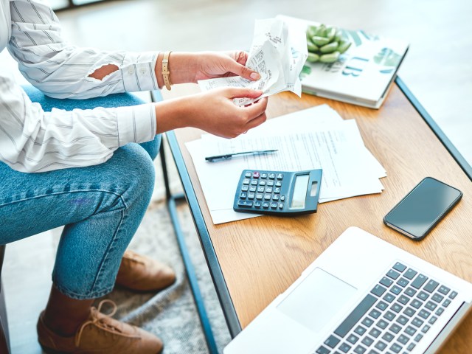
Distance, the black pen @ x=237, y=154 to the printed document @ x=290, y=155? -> 9 cm
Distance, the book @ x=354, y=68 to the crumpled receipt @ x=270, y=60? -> 26 cm
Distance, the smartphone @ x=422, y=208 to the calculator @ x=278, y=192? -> 23 cm
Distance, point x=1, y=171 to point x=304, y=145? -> 51 cm
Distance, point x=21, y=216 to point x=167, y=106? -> 29 cm
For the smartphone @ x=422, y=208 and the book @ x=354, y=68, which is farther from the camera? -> the book
